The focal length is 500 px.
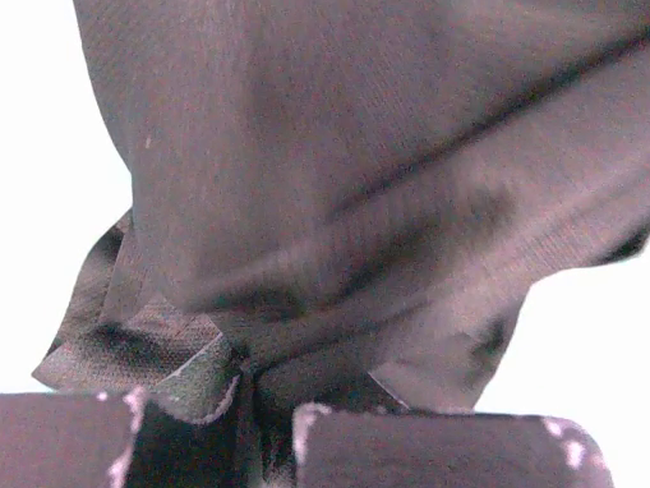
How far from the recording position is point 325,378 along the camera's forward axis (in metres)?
0.086

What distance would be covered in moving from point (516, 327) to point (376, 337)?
0.381 ft

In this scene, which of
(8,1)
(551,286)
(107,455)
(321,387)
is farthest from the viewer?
(551,286)

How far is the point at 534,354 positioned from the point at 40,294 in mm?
189

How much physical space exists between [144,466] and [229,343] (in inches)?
2.73

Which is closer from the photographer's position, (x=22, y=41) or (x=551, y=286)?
(x=22, y=41)

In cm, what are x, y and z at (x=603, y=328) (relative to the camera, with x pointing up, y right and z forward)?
(-3.3, 10.7, 19.4)

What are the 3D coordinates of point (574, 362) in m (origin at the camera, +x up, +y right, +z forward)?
(-0.046, 0.098, 0.197)

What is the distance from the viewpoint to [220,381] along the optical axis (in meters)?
0.084

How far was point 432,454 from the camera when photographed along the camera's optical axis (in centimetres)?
3.2

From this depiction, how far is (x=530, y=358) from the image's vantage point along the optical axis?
0.196 m

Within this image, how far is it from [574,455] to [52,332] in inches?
7.58

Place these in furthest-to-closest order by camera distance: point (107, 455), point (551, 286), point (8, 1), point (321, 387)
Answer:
point (551, 286)
point (8, 1)
point (321, 387)
point (107, 455)

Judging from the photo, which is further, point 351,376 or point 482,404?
point 482,404

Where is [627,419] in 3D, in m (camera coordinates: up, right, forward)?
(-0.072, 0.124, 0.205)

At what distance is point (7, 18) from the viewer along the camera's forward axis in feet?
0.520

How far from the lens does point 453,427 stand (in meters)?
0.033

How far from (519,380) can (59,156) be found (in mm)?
190

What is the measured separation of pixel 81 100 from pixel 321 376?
0.133 m

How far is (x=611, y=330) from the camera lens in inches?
7.66

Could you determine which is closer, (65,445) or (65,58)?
(65,445)

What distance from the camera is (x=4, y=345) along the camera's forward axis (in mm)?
183

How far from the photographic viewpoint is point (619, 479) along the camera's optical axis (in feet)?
0.697
